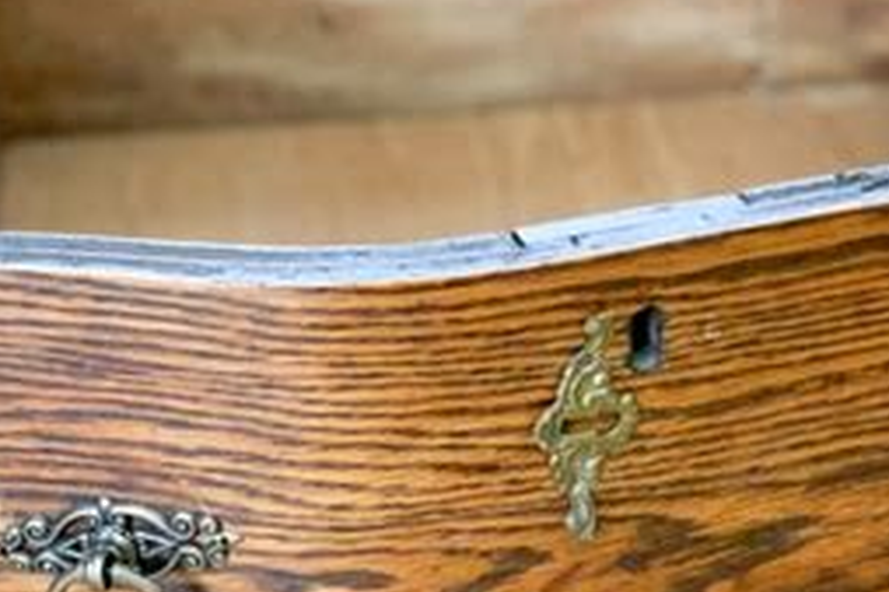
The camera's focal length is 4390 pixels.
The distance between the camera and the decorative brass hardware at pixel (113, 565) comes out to 1.3 m.
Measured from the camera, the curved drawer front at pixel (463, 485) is 1.3 m away.
